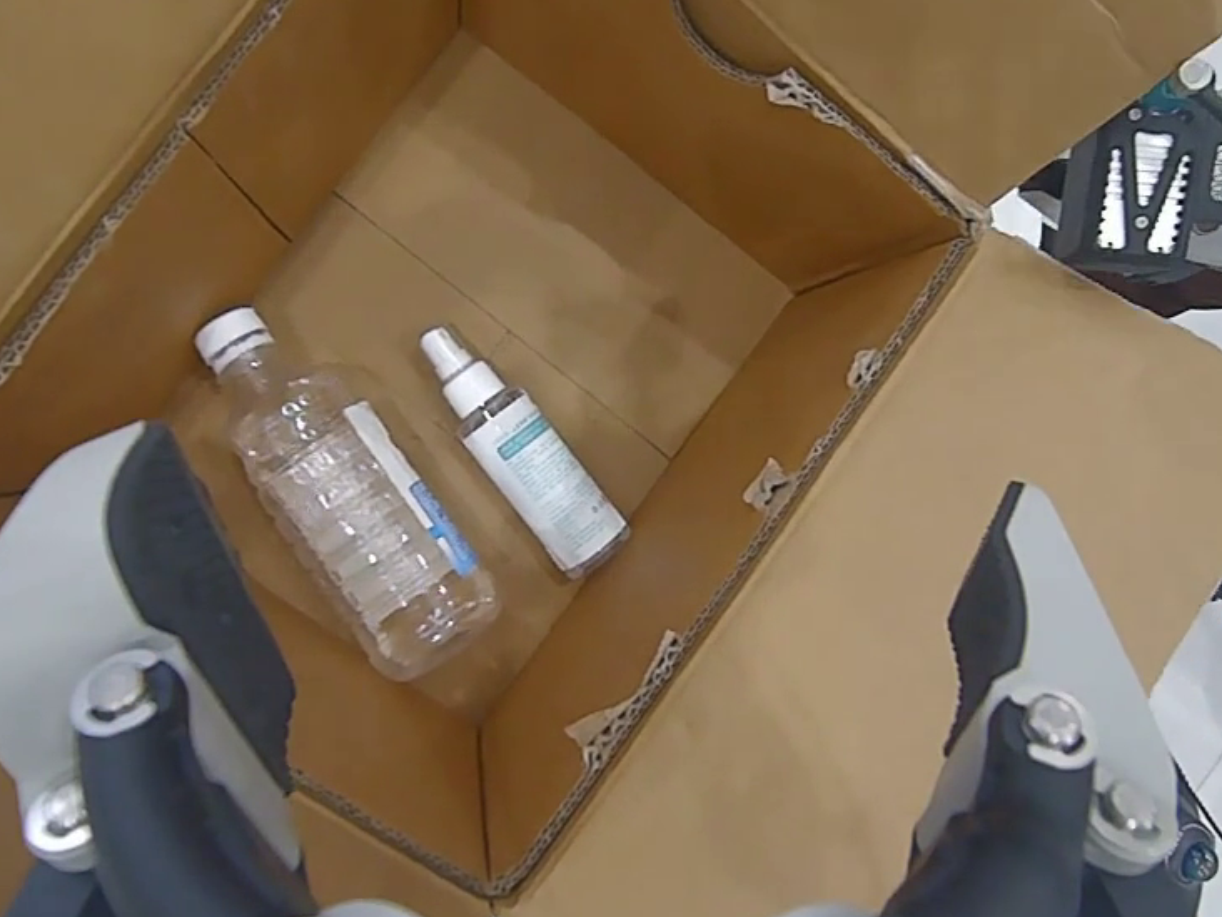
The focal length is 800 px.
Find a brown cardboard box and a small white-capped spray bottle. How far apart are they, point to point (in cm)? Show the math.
Brown cardboard box: at (598, 60), depth ≈ 35.3 cm
Small white-capped spray bottle: at (528, 466), depth ≈ 38.6 cm
Gap across the image ≈ 18.4 cm
Depth gap = 38.6 - 35.3 = 3.3 cm
Straight-line distance = √(gap across the image² + depth gap²) = √(18.4² + 3.3²) = 18.7 cm
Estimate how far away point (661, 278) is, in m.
0.43
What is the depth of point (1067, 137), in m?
0.26
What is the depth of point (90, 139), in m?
0.23
